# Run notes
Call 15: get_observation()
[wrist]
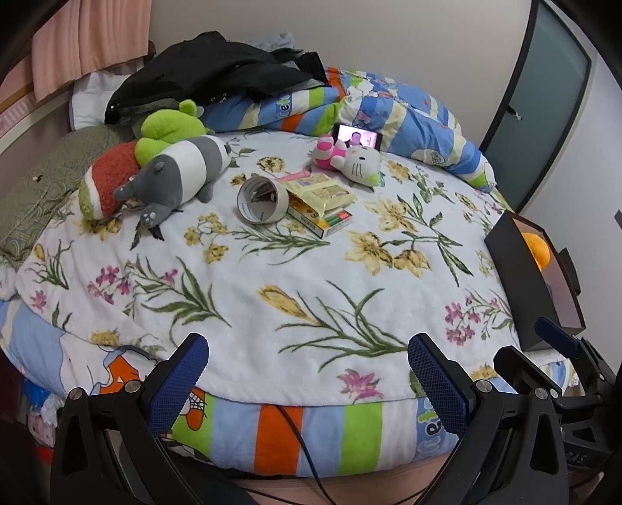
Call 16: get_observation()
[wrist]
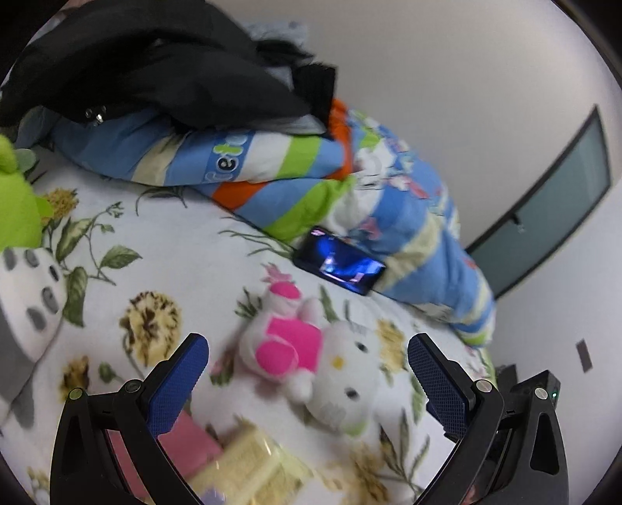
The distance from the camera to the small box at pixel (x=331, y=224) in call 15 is 16in.
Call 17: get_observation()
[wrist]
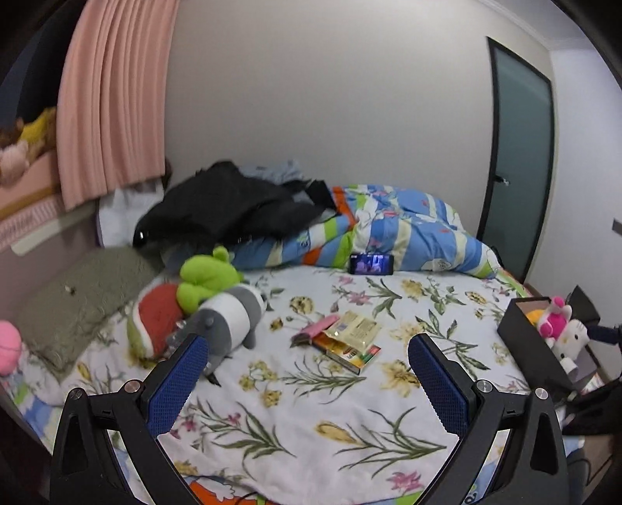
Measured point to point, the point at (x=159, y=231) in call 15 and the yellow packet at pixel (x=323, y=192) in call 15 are 12in apart.
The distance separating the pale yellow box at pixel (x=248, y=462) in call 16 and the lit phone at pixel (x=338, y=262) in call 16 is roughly 12in.
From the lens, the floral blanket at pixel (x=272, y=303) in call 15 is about 13in away.
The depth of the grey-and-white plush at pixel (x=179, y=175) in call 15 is 14in.
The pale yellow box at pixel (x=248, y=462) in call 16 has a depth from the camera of 6in.
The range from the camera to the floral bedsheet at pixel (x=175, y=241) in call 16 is 11in.
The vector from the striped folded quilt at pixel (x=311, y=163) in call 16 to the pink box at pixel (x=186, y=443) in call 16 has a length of 15in.
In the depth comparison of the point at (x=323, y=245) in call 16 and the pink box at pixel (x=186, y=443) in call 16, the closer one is the pink box at pixel (x=186, y=443) in call 16.
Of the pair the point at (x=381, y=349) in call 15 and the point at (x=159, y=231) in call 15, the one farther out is the point at (x=159, y=231) in call 15.
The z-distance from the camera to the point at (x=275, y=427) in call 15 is 9in.
